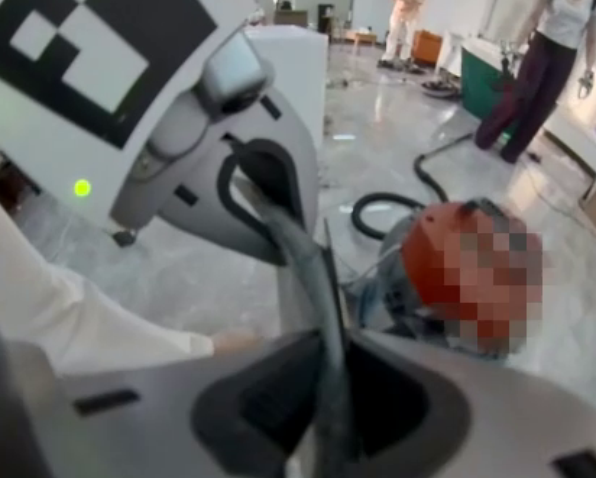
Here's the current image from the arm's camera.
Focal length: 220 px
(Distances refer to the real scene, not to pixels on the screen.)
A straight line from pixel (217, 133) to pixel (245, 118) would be 2 centimeters long.
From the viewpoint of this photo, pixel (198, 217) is 12 centimeters away.
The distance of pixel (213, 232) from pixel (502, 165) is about 178 centimeters.
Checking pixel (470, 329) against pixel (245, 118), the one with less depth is pixel (245, 118).
